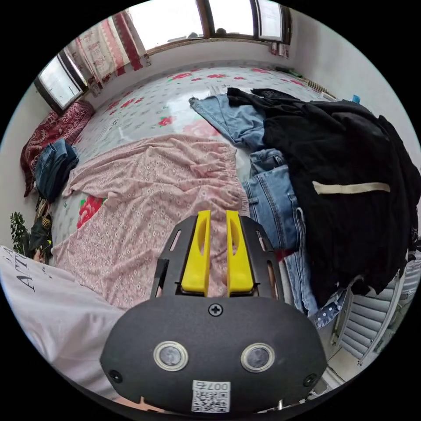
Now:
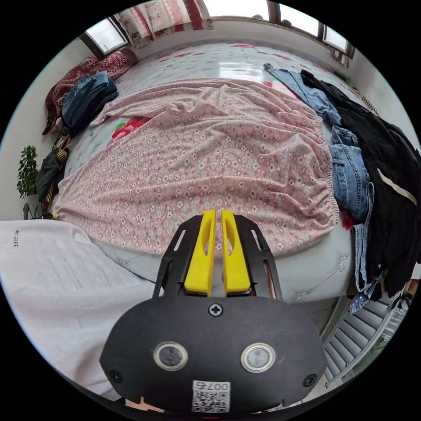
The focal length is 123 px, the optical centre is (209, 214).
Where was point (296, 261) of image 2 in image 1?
hidden
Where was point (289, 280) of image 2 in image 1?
hidden
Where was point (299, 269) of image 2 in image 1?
hidden
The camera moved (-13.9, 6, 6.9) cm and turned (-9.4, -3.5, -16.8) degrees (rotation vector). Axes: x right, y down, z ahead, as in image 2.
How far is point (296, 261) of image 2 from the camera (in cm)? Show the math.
In image 1: hidden, so can't triangulate
Estimated depth ≈ 16.6 cm
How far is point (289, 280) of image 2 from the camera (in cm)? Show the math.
In image 1: hidden, so can't triangulate
Estimated depth ≈ 16.2 cm
